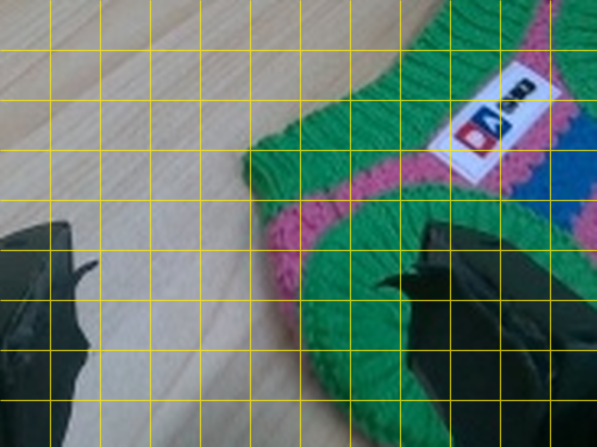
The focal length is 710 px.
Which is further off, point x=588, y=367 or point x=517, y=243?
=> point x=517, y=243
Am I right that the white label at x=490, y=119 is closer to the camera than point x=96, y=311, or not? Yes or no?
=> no
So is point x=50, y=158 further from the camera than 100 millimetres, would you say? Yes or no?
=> yes
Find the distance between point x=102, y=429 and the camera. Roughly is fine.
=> ~132 millimetres
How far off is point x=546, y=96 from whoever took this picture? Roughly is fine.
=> ~189 millimetres
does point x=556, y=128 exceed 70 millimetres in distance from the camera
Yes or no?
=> yes
